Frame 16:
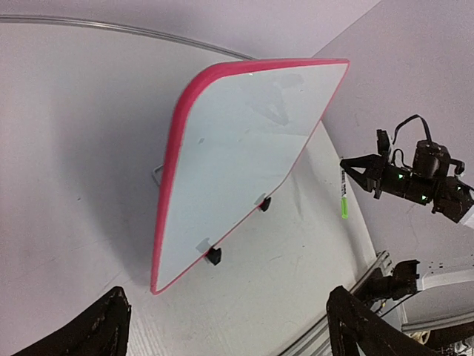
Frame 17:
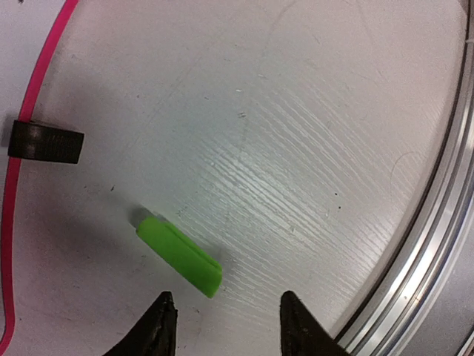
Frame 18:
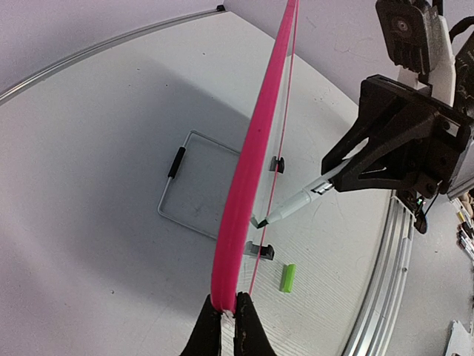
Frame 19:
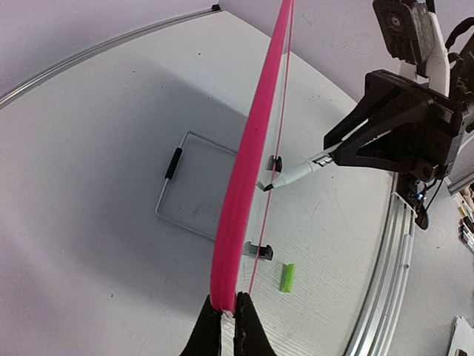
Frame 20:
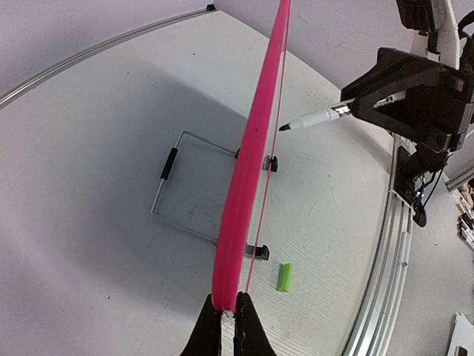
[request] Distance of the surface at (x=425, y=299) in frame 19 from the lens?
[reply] 0.392 m
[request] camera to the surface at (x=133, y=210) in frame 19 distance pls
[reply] 0.320 m
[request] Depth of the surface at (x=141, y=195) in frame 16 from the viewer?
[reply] 0.351 m
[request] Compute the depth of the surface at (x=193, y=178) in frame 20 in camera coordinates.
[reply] 0.379 m
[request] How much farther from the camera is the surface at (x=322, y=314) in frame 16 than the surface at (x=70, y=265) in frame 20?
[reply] 0.202 m
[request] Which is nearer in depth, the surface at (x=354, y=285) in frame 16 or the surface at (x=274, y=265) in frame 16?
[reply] the surface at (x=274, y=265) in frame 16
